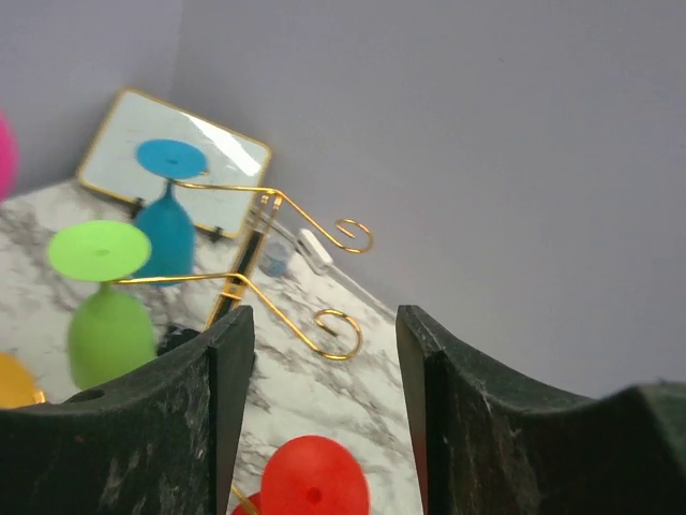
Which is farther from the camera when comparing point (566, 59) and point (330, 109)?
point (330, 109)

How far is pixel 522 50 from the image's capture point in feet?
1.94

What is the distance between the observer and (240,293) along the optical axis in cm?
37.6

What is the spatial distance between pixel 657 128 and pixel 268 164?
2.180ft

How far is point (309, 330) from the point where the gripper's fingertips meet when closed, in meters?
0.61

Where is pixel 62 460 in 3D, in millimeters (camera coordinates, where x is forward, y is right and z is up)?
(51, -34, -25)

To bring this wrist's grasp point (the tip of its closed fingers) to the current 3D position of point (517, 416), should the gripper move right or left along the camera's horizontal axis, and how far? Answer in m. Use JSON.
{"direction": "right", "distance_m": 0.028}

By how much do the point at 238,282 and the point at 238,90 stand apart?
1.917ft

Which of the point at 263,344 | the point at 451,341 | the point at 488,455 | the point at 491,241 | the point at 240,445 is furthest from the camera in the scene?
the point at 491,241

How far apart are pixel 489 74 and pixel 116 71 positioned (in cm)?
64.6

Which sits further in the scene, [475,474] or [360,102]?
[360,102]

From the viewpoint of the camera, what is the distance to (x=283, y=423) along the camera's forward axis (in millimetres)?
610

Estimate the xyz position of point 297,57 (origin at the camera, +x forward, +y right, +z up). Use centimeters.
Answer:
(74.8, -8.5, 36.0)

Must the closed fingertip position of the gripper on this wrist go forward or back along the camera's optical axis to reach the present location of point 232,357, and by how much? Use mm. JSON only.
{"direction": "back", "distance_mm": 34}

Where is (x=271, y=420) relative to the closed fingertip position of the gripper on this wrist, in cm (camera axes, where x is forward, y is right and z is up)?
(45.6, -9.9, -21.2)

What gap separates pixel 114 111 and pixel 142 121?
0.05 meters

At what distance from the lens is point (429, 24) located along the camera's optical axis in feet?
2.06

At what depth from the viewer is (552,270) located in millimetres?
711

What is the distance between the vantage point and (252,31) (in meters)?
0.76

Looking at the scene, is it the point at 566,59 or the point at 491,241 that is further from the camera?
the point at 491,241

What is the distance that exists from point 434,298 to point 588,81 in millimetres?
449

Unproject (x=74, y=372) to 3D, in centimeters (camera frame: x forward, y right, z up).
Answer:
(40.3, -26.1, -10.9)

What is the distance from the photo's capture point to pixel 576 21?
0.55 m

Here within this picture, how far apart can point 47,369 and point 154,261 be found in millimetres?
202

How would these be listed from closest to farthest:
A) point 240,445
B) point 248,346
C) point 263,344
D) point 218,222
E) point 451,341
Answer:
point 451,341
point 248,346
point 240,445
point 263,344
point 218,222

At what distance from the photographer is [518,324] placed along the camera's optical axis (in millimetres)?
785

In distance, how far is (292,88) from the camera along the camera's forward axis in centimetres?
78.0
